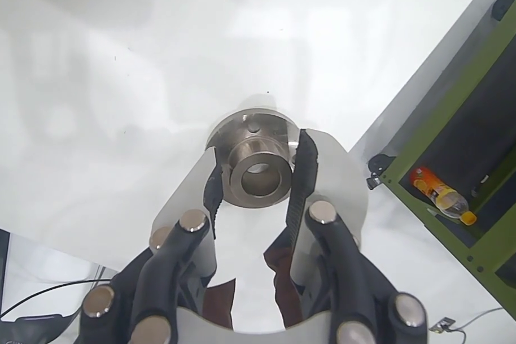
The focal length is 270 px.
| the round metal flange near (256, 142) distance from viewpoint | 0.12 m |
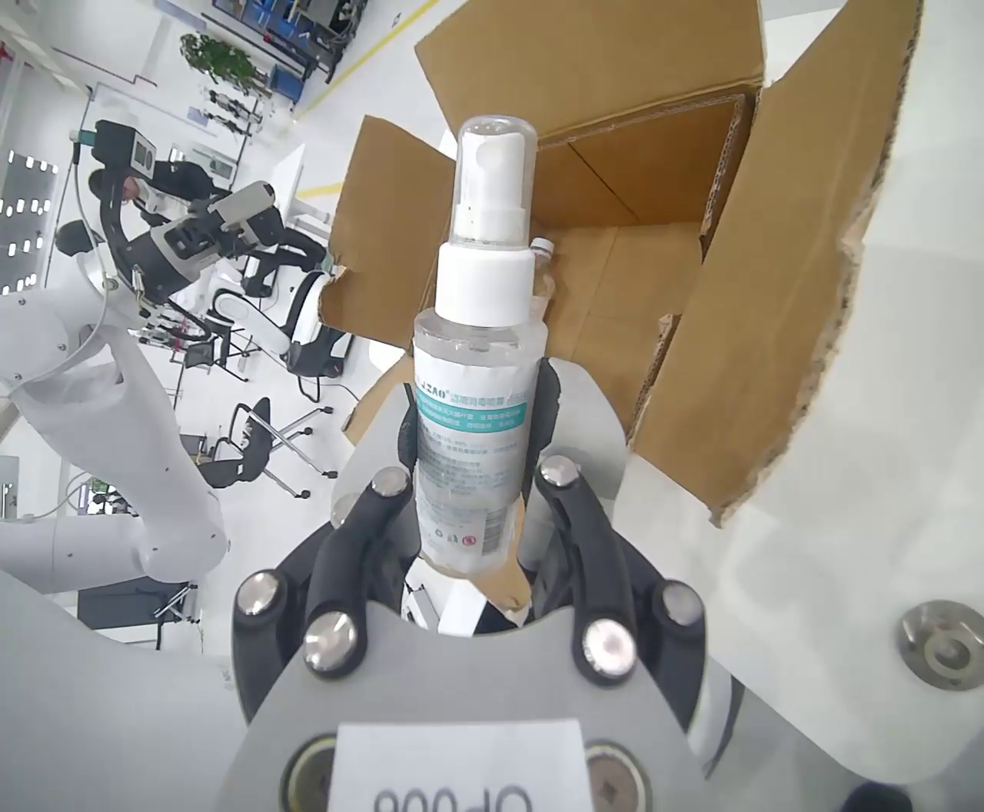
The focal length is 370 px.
| the cardboard box near (742, 198) distance from viewpoint | 0.17 m |
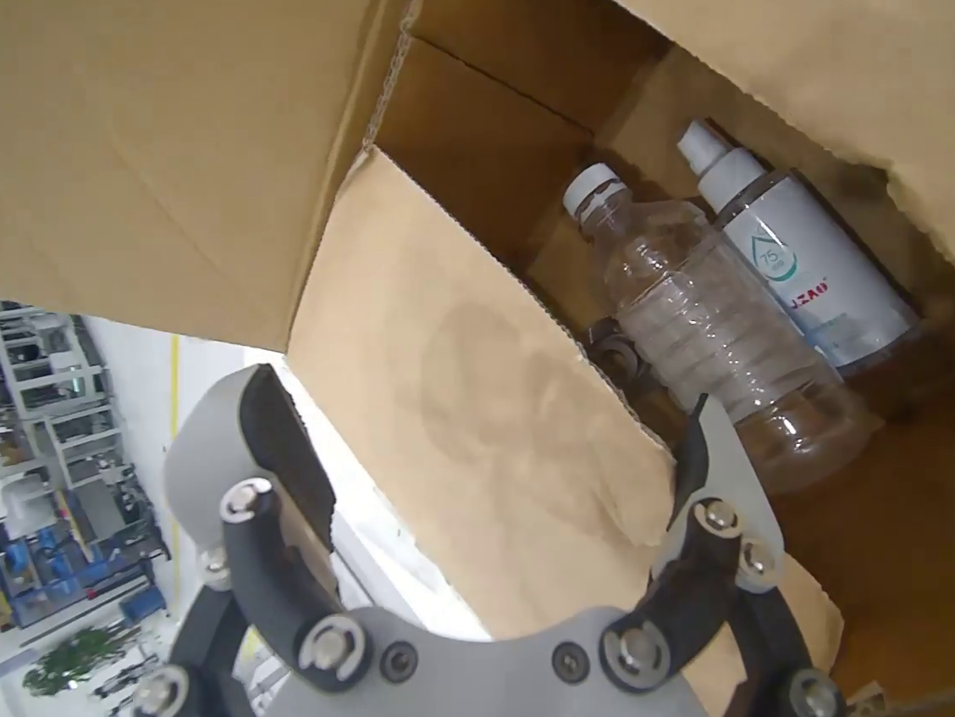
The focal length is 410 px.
| the white bottle near (834, 293) distance from viewpoint | 0.18 m |
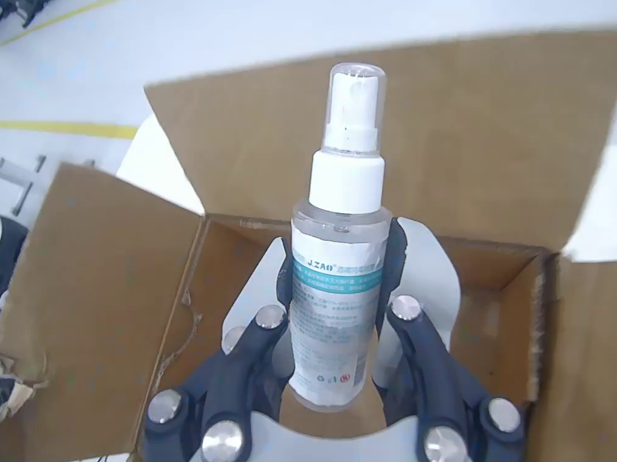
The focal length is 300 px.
| the spray bottle near (342, 223) distance from viewpoint | 0.10 m |
